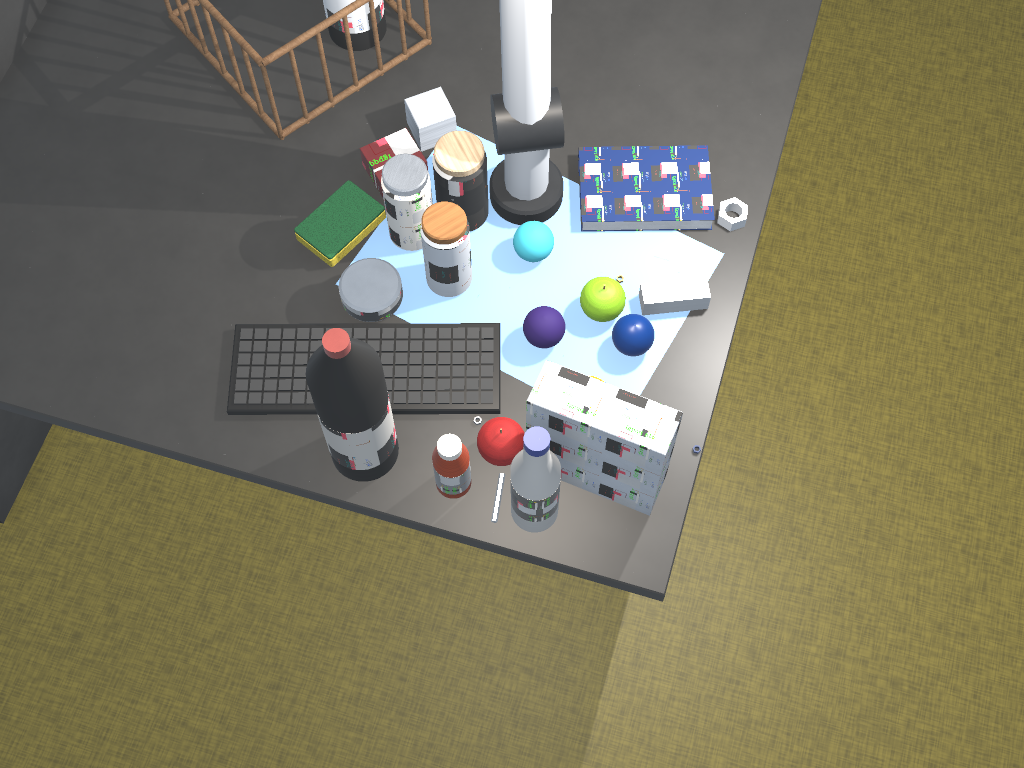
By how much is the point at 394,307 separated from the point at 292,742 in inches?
32.63

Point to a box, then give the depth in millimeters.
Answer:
(604,435), 1545 millimeters

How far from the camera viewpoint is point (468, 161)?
1756mm

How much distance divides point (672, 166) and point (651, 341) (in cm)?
28.9

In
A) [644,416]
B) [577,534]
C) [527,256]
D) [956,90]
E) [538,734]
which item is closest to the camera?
[644,416]

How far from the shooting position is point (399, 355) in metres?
1.78

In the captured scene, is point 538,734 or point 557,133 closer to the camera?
point 557,133

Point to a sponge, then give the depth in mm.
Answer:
(340, 223), 1862 mm

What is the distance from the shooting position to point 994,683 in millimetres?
2255

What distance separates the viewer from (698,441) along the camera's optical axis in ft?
5.74

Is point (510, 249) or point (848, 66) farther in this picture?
point (848, 66)

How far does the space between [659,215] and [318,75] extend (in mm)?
561

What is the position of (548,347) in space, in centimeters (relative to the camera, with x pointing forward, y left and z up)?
(178.4, -4.9, 4.9)

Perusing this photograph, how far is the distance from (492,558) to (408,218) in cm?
77.6

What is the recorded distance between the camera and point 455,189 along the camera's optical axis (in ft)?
5.85

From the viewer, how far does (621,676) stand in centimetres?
226.3

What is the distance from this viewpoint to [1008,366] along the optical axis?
251.1cm

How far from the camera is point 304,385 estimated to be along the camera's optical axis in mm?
1766

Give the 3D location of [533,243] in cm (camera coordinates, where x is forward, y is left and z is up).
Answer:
(181.9, -2.9, 19.0)
